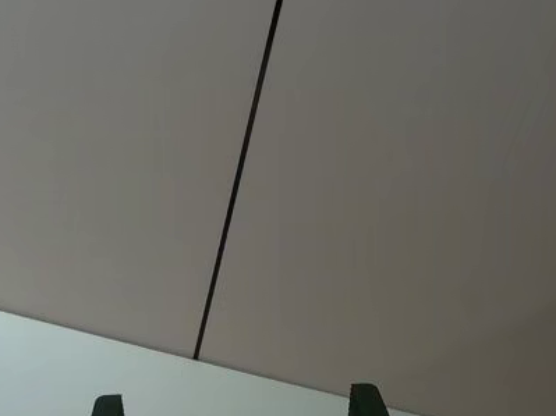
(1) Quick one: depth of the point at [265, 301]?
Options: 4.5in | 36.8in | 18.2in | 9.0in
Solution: 18.2in
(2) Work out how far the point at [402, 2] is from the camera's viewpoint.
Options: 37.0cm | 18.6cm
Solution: 37.0cm
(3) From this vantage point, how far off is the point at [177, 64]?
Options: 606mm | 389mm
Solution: 389mm
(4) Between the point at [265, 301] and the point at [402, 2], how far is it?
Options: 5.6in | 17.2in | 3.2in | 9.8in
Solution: 9.8in
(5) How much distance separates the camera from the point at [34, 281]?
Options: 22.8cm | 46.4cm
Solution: 46.4cm
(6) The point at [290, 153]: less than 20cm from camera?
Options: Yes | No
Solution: No
